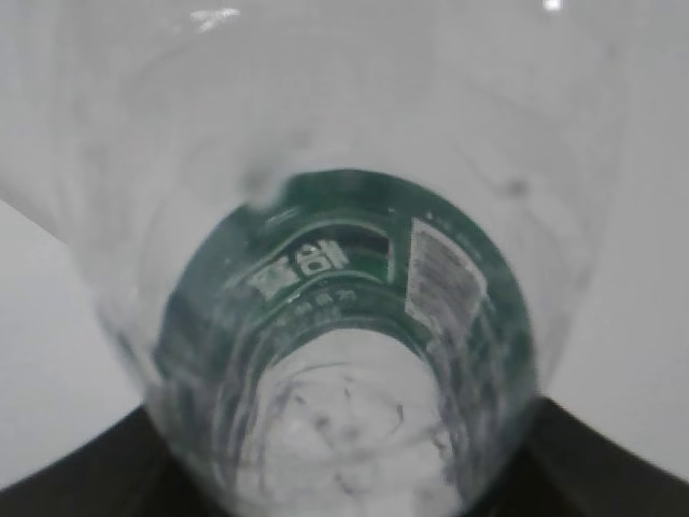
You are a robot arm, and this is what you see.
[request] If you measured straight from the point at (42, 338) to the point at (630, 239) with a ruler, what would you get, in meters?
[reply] Approx. 0.383 m
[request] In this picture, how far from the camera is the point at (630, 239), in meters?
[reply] Approx. 0.355 m
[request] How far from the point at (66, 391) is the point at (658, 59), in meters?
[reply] Approx. 0.410 m
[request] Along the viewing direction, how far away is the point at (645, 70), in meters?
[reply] Approx. 0.340 m
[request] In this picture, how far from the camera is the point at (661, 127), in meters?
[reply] Approx. 0.342 m
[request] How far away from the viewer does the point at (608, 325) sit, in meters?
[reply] Approx. 0.366 m
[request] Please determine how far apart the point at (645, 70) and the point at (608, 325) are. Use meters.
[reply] Approx. 0.170 m
